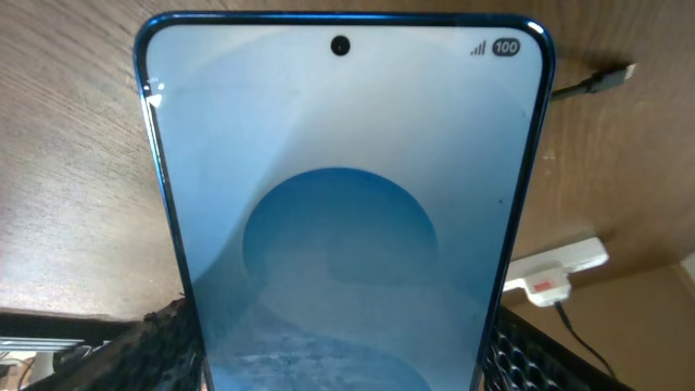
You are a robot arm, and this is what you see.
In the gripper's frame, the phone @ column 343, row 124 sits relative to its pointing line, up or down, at 5.5cm up.
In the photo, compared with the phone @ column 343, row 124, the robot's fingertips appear lower.
